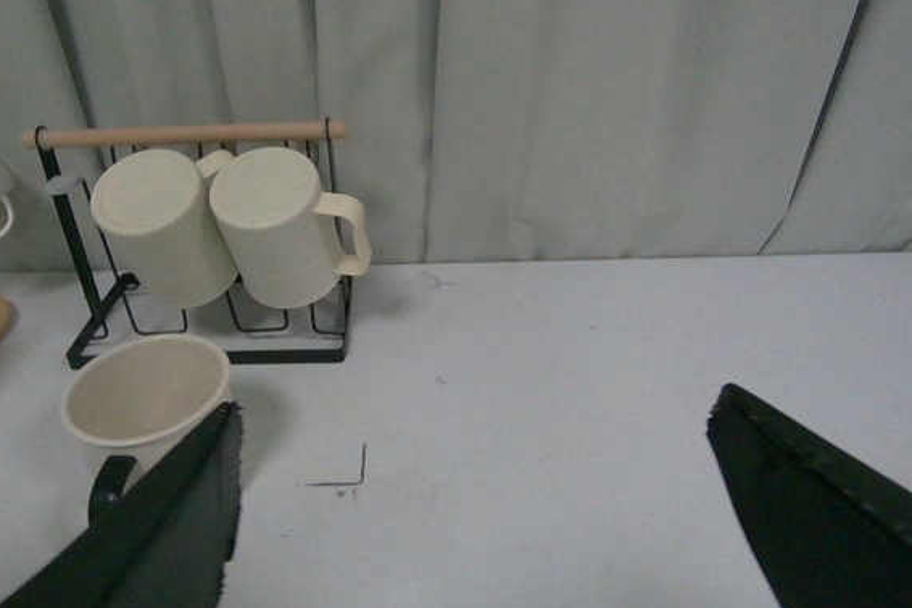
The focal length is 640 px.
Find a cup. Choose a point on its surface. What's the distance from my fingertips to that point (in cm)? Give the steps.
Where the fingertips would meet: at (447, 406), depth ≈ 10.0 cm
Cup: at (273, 207), depth ≈ 41.5 cm
Ahead = object depth − fingertip depth = 41.5 − 10.0 = 31.5 cm
Right of the fingertips ≈ -8.8 cm
Down from the fingertips ≈ -5.8 cm
Total distance = √(ahead² + right² + down²) = √(31.5² + (-8.8)² + (-5.8)²) = 33.2 cm
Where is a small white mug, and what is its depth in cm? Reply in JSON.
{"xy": [150, 207], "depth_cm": 41.7}
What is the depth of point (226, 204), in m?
0.42
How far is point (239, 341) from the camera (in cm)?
52.7
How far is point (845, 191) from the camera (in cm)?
58.4
